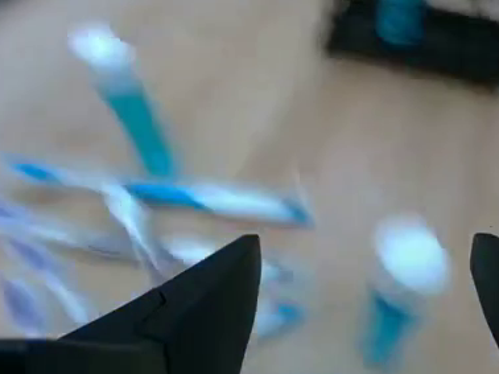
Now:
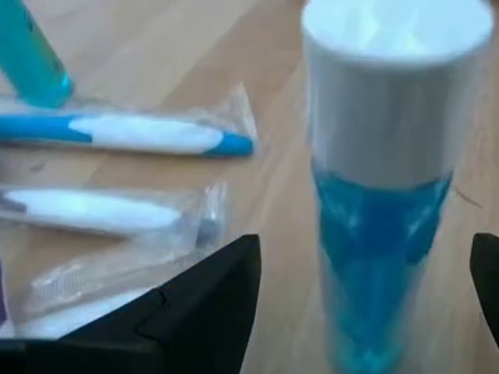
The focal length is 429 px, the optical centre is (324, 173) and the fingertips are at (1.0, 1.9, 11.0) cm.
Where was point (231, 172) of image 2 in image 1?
[295, 235]
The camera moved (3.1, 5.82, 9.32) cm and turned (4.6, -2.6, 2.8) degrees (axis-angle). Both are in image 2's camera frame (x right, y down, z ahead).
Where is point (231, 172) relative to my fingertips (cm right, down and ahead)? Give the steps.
Same point in image 1: (295, 235)
Lens distortion: small
Without the rotation = (295, 235) rotated by (-4.6, 2.6, -2.8) degrees = (318, 271)
Shift in y = 271 - 172 = 99 px
Pixels from centre = 271 - 173 = 98 px
Depth = (focal length * move down - pixels from centre * move ahead) / shift = (429 * 5.82 - 98 * 9.32) / 99 = (2496.78 - 913.36) / 99 = 1583.42 / 99 = 16.0 cm
Right of the camera = (x - centre x) * depth / focal length = (231 - 324) * 16.0 / 429 = -3.5 cm
Down from the camera = (y - centre y) * depth / focal length = (172 - 173) * 16.0 / 429 = 0.0 cm
From the fingertips = (right, down, depth) - fingertips = (-3.5, 0.0, 16.0) - (1.0, 1.9, 11.0) = (-4.5, -1.9, 5.0) cm
If I closed now, would that point be between the fingertips? no
